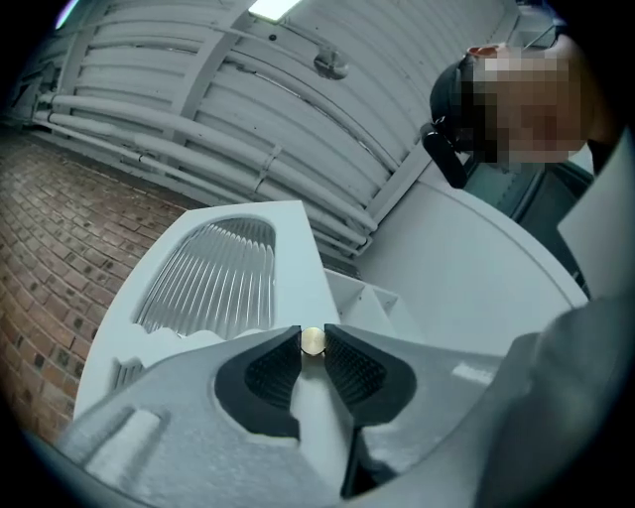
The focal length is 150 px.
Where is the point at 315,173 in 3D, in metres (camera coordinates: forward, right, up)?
(1.246, 0.000, 0.698)

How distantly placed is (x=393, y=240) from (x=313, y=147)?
3.566 feet

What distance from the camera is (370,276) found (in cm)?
138.0

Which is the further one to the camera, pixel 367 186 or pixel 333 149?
pixel 367 186

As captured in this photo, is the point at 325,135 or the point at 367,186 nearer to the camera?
the point at 325,135

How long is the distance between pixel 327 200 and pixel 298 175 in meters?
0.27

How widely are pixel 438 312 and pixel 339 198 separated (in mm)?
1034

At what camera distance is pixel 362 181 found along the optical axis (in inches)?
54.04

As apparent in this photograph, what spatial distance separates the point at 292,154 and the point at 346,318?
1.26 meters

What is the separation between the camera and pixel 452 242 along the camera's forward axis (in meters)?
0.85

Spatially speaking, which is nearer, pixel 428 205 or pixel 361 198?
pixel 428 205

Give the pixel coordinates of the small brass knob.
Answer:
[311, 340]

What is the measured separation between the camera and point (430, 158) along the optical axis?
3.573ft

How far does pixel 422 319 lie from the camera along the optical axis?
2.830ft

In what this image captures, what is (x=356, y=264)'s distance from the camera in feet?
5.19

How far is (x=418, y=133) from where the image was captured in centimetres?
111.1

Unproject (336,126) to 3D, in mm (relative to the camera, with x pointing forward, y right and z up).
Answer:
(1026, 181, 1037)

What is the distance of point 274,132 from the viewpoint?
3.195 feet
